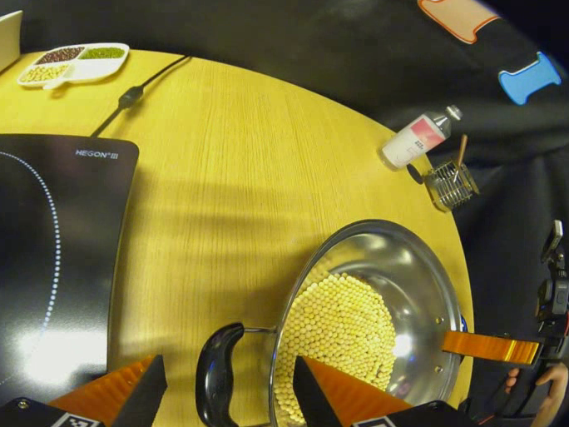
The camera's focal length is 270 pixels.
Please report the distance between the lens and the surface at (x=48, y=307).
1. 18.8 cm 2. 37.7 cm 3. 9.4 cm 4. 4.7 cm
3
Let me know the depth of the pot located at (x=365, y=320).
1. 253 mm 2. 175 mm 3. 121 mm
1
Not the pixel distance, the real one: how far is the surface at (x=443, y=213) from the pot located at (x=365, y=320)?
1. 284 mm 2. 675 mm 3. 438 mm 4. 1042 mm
3
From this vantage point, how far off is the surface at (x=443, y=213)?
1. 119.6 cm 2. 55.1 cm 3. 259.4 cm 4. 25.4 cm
2
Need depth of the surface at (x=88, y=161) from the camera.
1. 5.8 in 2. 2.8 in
1
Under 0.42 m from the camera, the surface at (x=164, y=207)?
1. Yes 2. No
1
